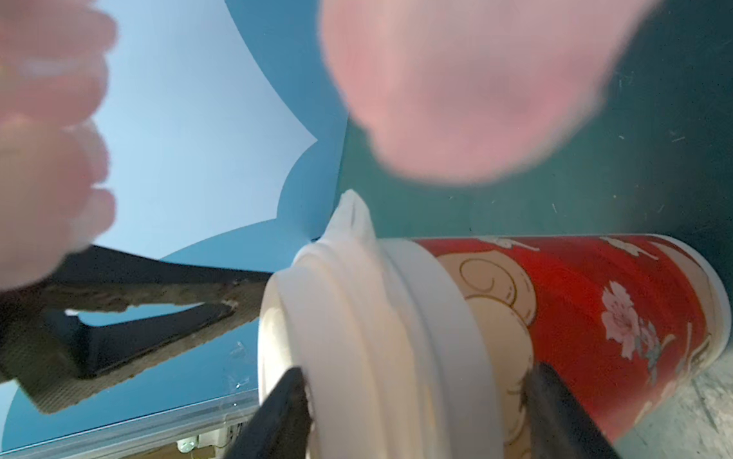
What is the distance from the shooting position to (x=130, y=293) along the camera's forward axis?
13.6 centimetres

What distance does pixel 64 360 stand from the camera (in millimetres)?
142

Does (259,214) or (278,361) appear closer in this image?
(278,361)

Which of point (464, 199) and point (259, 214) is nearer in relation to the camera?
point (464, 199)

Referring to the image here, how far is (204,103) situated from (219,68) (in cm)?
4.5

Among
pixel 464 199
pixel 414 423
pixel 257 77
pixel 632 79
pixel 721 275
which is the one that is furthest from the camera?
pixel 257 77

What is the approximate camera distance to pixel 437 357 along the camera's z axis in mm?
92

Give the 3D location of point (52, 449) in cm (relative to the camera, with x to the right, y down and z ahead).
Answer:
(-45.7, 29.3, 73.6)

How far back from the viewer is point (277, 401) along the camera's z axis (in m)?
0.091

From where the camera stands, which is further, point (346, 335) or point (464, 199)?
point (464, 199)

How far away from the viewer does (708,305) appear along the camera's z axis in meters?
0.166

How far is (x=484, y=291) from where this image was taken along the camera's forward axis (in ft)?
0.347

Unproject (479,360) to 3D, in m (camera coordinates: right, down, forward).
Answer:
(0.025, 0.025, 0.096)

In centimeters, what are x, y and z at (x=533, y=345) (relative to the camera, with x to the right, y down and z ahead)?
(4.0, 2.5, 10.5)

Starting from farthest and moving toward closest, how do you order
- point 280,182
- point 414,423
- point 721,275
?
point 280,182 → point 721,275 → point 414,423

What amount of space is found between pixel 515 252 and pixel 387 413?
5.6cm

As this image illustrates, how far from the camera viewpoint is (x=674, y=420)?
0.685ft

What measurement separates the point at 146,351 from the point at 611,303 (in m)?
0.145

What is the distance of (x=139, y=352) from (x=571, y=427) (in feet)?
0.424

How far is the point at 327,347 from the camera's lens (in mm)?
94

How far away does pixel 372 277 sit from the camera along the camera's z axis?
0.321ft

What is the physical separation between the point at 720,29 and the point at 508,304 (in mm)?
166

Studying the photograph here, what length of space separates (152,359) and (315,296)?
0.083 metres
